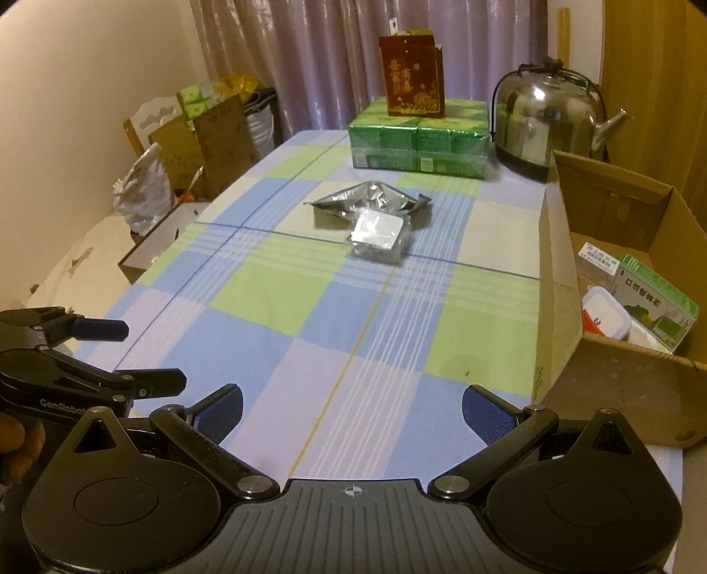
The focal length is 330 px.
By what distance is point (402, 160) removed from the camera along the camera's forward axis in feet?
1.960

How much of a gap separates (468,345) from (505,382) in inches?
2.22

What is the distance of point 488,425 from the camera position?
4.16 inches

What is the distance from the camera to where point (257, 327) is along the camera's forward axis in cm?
38.3

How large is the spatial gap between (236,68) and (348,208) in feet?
5.608

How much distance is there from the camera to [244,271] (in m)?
0.462

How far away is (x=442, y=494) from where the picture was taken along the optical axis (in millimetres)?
52

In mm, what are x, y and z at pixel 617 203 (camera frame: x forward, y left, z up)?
(366, -380, 128)

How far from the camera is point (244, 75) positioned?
1426 mm

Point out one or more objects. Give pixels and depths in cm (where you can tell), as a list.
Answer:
- white label (379, 236): 43.4 cm
- green-and-white carton (655, 302)
- white tub (605, 317): 27.1 cm
- open cardboard box (624, 283): 28.1 cm
- silver foil pouch (369, 203): 49.2 cm

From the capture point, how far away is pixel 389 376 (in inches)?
12.53

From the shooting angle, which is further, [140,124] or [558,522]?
[140,124]

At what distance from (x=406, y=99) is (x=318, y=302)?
43.0 centimetres

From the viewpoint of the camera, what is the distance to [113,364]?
36.3 centimetres

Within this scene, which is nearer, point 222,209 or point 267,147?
point 222,209

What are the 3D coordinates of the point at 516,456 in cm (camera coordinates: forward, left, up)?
(6.3, -3.7, -3.8)

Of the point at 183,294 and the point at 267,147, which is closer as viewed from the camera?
the point at 183,294

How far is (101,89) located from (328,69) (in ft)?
3.857
